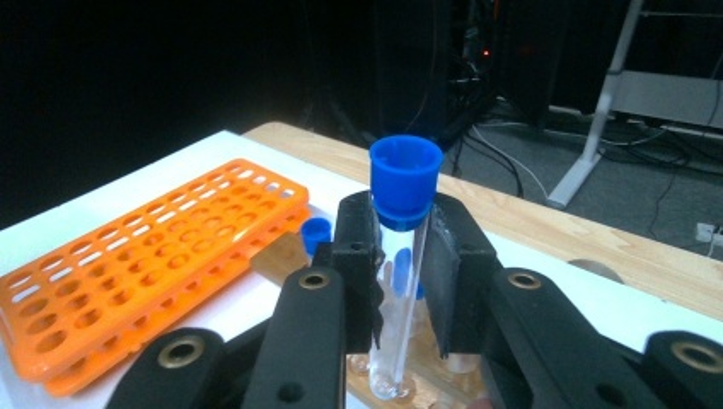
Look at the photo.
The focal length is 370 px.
From where this photo was taken, how far away is the point at (260, 222)?
Answer:
Around 33cm.
From where this photo was taken, how far away is the wooden rack at pixel (285, 256)?
Answer:
Around 23cm.
From where this photo was taken, how far away is the point at (459, 17)?
Answer:
Around 176cm.
From where this photo was taken, how far away is the point at (24, 91)?
Answer:
Around 88cm.
From where this photo was taken, how far away is the point at (92, 115)?
Answer:
Around 101cm.
